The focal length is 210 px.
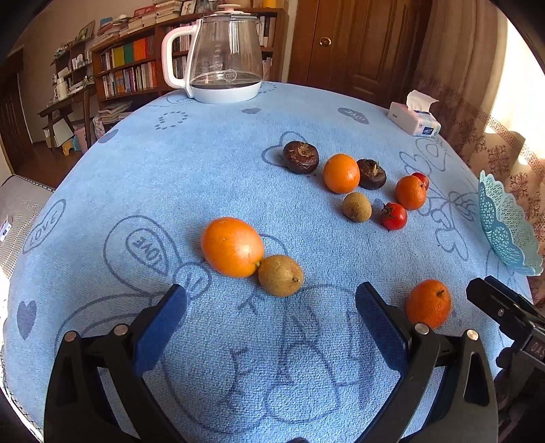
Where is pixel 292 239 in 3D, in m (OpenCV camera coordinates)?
(0.017, 0.011, 0.163)

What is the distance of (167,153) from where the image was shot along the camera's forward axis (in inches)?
8.38

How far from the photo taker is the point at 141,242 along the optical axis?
0.14 meters

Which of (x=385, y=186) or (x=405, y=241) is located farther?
(x=385, y=186)

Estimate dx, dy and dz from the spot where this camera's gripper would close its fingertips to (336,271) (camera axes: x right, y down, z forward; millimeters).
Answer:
(50, 0, 17)

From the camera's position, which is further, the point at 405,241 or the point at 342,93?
the point at 342,93

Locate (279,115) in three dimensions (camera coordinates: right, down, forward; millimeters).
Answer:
(15, -174, 302)

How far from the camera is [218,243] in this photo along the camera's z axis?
0.392 ft

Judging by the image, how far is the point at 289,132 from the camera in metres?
0.27

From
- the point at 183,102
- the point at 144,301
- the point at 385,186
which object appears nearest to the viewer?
the point at 144,301

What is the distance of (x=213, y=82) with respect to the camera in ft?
1.00

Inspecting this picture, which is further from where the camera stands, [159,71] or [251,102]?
[159,71]

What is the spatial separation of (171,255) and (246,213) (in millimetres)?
70

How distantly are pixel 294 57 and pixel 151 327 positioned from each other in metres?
1.49

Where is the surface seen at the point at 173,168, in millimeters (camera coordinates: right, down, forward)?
(-102, -60, 199)

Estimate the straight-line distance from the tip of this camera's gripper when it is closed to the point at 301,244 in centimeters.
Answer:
4.4

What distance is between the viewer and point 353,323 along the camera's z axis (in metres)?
0.12

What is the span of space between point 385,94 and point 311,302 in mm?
1494

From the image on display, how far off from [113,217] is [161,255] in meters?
0.07

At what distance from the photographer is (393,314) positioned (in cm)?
7.4

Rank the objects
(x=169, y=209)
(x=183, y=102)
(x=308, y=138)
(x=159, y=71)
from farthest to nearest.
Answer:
(x=159, y=71), (x=183, y=102), (x=308, y=138), (x=169, y=209)

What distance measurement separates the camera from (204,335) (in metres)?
0.11

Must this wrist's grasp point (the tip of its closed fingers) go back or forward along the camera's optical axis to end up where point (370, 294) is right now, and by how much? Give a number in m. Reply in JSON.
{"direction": "back", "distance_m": 0.039}

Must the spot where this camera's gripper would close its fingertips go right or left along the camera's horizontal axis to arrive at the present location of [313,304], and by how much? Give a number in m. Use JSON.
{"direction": "right", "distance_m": 0.029}

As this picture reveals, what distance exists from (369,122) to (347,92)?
1.07 metres

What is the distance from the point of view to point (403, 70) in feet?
2.87

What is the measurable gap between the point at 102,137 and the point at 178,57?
1287 mm
